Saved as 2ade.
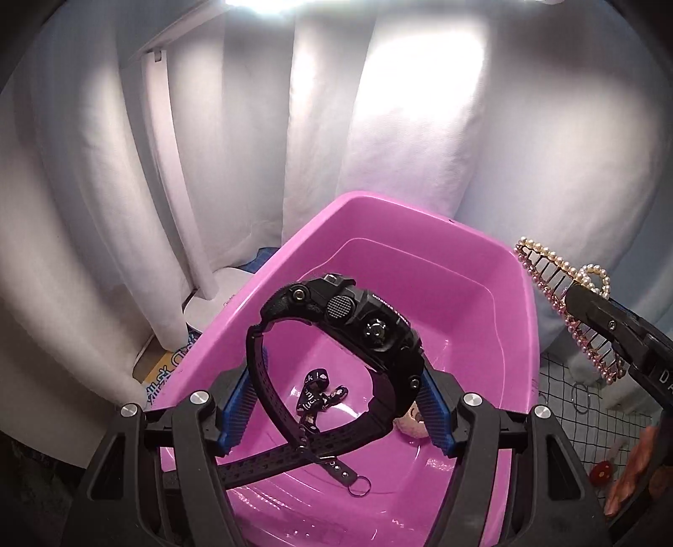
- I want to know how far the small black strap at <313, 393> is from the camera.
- The camera is 30.4cm from the small black strap at <313, 393>.
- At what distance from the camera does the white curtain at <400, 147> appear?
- That's 26.5cm.
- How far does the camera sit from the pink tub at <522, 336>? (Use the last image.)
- 19.5cm or so.
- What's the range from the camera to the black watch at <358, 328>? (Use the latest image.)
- 8.0cm from the camera.
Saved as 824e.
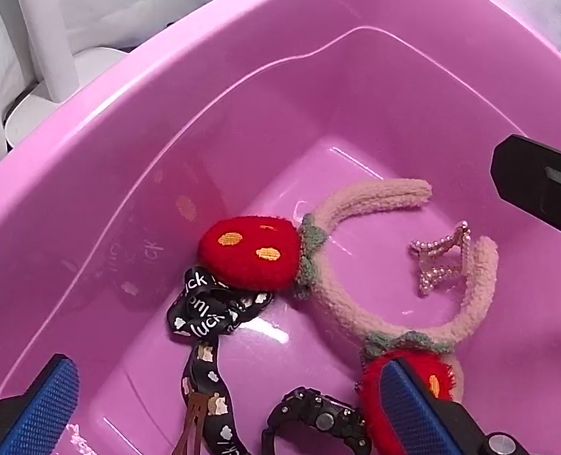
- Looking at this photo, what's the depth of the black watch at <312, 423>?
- Roughly 20.4cm.
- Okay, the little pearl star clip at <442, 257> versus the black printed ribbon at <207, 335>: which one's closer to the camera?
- The black printed ribbon is in front.
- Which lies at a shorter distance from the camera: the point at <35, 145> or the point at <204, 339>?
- Going with the point at <35, 145>.
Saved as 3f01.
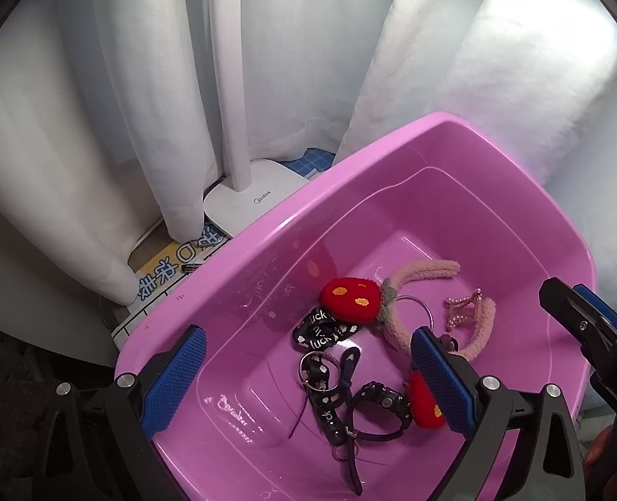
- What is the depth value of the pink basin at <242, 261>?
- Close to 11.7cm.
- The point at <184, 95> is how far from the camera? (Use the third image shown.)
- The depth is 17.5cm.
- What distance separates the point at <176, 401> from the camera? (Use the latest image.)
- It's 7.5cm away.
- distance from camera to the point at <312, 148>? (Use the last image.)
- Somewhere near 42.0cm.
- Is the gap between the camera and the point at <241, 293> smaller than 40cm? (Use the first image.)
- Yes
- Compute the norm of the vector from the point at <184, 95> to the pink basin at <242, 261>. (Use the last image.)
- I get 17.0cm.
